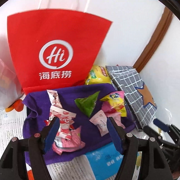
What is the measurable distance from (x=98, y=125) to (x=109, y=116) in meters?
0.048

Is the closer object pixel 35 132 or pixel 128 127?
pixel 35 132

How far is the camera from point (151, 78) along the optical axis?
0.499 metres

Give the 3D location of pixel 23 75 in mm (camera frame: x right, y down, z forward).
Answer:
(-179, -42, 175)

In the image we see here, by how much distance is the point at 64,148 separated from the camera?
0.485 ft

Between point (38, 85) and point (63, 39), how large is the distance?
0.160 meters

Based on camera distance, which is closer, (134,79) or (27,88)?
(27,88)

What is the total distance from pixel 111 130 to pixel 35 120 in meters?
0.211

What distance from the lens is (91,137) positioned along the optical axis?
0.225 metres

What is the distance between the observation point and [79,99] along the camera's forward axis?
26.7 centimetres

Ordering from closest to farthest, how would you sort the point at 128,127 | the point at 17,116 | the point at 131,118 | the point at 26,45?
the point at 26,45, the point at 17,116, the point at 128,127, the point at 131,118

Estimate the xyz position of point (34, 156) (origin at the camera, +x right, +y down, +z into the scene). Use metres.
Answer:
(-0.040, 0.050, 0.038)

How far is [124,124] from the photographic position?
27.3 centimetres

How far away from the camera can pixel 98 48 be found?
207mm

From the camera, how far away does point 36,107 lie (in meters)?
0.226

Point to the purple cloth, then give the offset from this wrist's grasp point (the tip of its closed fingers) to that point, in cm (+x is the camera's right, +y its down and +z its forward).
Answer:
(69, 91), offset (-5.8, -4.0, 15.7)

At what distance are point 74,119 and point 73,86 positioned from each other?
11.0 centimetres

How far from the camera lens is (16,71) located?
0.154 m
